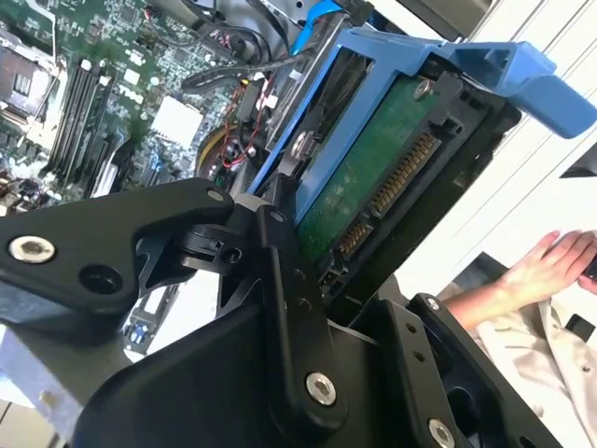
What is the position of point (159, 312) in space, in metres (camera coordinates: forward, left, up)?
(0.447, 0.168, -0.109)

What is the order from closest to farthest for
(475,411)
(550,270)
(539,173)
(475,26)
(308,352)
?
(308,352)
(475,411)
(475,26)
(539,173)
(550,270)

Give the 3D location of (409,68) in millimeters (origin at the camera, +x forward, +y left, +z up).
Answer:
(103, -31, 43)

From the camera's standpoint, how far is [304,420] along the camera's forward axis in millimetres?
61

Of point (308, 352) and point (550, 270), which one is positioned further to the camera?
point (550, 270)

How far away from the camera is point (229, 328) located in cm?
7.6

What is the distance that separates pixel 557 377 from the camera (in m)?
0.75

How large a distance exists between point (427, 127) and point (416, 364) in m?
0.06

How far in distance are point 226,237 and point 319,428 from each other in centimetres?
6.0

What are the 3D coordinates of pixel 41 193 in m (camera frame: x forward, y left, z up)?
(0.455, 0.318, 0.036)

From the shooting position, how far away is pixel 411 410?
0.244 feet

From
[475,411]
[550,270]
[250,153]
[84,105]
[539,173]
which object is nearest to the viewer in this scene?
[475,411]

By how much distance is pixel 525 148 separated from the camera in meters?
0.45

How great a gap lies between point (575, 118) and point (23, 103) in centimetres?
49.3

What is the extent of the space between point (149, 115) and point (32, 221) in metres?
0.38

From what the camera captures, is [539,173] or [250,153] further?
[539,173]

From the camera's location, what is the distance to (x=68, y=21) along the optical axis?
0.36 m

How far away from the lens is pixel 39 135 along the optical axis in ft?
1.37

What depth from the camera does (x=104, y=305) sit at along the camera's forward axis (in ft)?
0.21

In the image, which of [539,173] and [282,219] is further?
[539,173]

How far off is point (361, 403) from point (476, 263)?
69.1 cm

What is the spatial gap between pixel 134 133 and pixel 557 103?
0.42 m

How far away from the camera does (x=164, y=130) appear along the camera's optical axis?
0.41 meters
